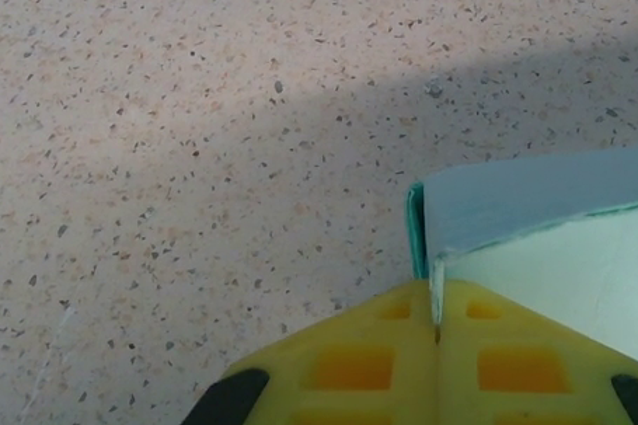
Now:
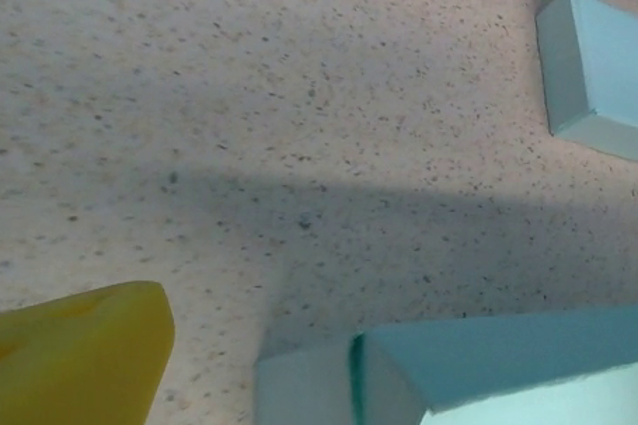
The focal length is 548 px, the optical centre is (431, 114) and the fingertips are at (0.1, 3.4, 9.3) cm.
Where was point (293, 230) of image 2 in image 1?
[424, 103]
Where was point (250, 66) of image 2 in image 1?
out of view
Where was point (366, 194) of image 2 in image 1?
[501, 38]
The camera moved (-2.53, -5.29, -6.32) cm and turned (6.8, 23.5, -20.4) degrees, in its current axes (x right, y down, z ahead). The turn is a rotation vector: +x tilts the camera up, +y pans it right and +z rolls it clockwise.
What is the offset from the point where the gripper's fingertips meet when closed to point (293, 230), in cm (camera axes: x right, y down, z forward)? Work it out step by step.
In image 1: (424, 103)
Lens distortion: small
Corrected for the turn = (424, 103) rotated by (-6.8, -23.5, 20.4) degrees = (181, 125)
Parallax in x = 181 - 293 = -112 px
Pixels from centre = 181 - 431 = -250 px
Depth = (focal length * move right - pixels from centre * move ahead) / parallax = (548 * (-2.53) - (-250) * (-6.32)) / (-112) = (-1386.44 - 1580) / (-112) = -2966.44 / (-112) = 26.5 cm
Right of the camera = (x - centre x) * depth / focal length = (293 - 431) * 26.5 / 548 = -6.7 cm
Down from the camera = (y - centre y) * depth / focal length = (230 - 114) * 26.5 / 548 = 5.6 cm
From the fingertips = (right, down, depth) - fingertips = (-6.7, 5.6, 26.5) - (0.1, 3.4, 9.3) = (-6.8, 2.2, 17.2) cm
Between the fingers? no
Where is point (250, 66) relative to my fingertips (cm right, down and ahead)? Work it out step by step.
In image 1: out of view, so can't triangulate
Depth: about 28.9 cm
Right of the camera = (x - centre x) * depth / focal length = (250 - 431) * 28.9 / 548 = -9.5 cm
Down from the camera = (y - centre y) * depth / focal length = (66 - 114) * 28.9 / 548 = -2.5 cm
From the fingertips = (right, down, depth) - fingertips = (-9.5, -2.5, 28.9) - (0.1, 3.4, 9.3) = (-9.6, -5.9, 19.6) cm
Between the fingers? no
